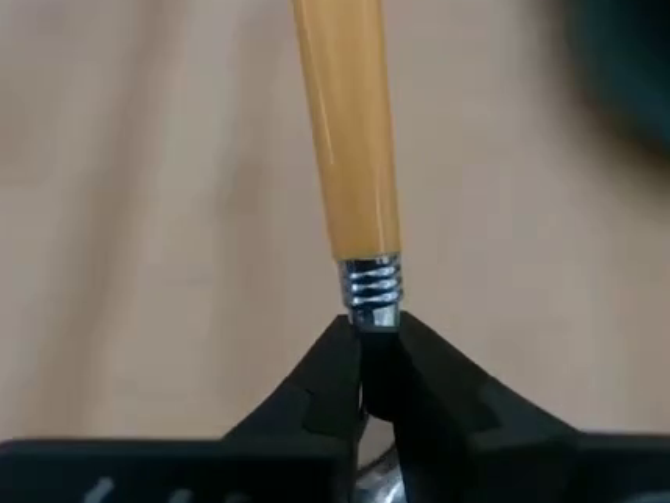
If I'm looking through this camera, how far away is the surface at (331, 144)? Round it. roughly 4 inches
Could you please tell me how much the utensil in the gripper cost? I can't tell its price from the photo.
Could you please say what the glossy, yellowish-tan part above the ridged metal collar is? A utensil handle
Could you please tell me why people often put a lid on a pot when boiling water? A lid traps heat, so the water boils sooner.
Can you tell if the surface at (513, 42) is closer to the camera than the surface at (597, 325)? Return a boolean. false
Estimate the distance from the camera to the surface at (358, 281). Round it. roughly 4 inches
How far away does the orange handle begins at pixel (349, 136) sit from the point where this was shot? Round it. roughly 3 inches
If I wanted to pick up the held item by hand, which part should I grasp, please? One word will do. Handle
